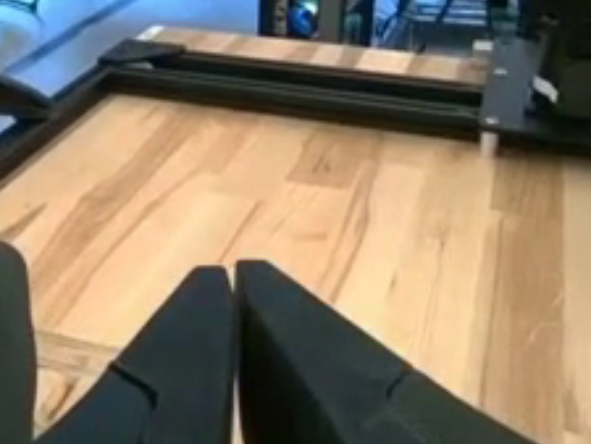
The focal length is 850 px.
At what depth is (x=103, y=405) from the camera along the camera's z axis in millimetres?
68

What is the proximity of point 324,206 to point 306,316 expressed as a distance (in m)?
0.471

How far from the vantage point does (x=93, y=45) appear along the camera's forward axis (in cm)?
327.2

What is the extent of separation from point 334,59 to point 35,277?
16.45 inches

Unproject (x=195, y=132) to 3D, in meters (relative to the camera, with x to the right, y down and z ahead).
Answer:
(-0.078, -0.069, 0.649)

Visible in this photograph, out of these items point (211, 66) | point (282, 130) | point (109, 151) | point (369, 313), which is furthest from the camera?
point (211, 66)

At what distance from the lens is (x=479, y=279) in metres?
0.497

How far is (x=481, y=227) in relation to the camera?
54.7cm

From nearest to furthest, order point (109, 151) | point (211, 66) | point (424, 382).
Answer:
point (424, 382) < point (109, 151) < point (211, 66)

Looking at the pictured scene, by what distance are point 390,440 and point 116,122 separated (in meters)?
0.622

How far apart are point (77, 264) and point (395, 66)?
16.07 inches

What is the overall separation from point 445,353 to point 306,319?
0.360 m

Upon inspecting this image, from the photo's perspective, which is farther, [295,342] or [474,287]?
[474,287]

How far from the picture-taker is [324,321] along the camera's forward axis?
88 millimetres

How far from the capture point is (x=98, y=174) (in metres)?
0.579

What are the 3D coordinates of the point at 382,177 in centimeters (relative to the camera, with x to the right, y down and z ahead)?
(5.7, -3.1, 60.2)

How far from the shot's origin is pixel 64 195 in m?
0.554

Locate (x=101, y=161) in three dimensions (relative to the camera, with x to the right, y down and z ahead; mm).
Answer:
(-141, -43, 600)

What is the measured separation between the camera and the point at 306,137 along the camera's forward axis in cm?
64.9

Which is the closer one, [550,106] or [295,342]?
[295,342]

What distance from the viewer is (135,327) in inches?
17.24

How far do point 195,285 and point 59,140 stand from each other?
560mm
